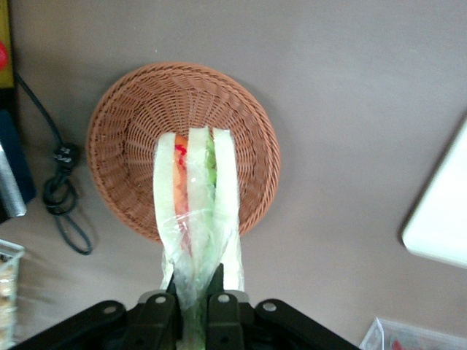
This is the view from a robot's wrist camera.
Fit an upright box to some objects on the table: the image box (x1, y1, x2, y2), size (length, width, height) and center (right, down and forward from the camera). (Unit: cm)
- black coiled cable: [15, 72, 92, 255], [31.1, 8.6, 2.9], [-29.9, -1.0, 48.6] cm

